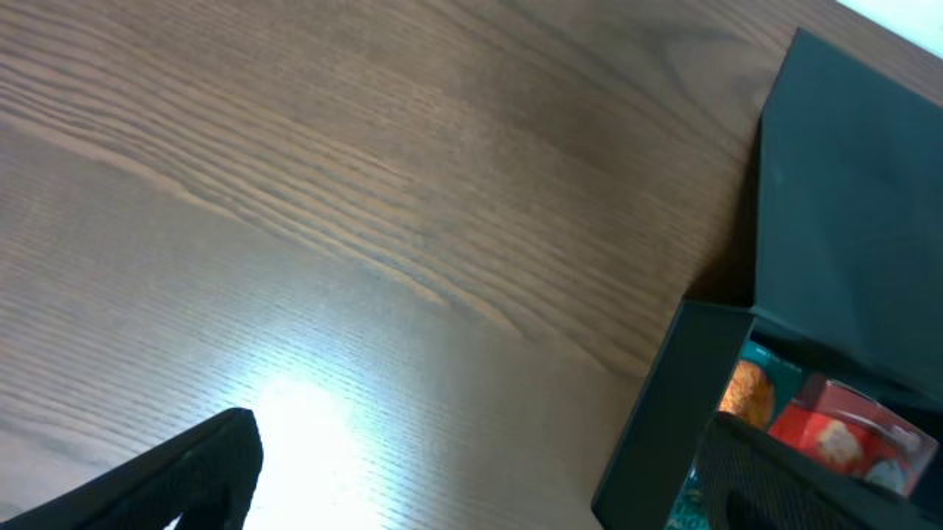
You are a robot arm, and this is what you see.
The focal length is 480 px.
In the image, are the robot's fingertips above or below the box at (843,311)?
below
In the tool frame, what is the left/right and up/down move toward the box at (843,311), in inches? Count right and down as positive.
[9.9, 3.8]
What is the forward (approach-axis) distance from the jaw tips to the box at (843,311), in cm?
20.5
